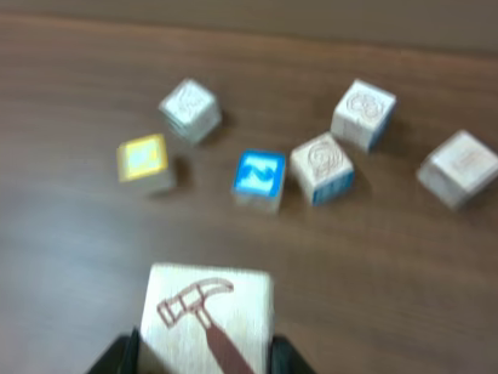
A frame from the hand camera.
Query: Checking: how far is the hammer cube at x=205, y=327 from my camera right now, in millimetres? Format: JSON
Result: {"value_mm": 89}
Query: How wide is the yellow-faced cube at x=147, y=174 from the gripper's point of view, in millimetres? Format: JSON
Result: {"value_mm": 37}
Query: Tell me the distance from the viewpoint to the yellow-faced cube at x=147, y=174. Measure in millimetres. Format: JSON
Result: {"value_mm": 279}
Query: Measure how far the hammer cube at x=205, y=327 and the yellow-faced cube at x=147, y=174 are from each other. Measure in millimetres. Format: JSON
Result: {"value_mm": 201}
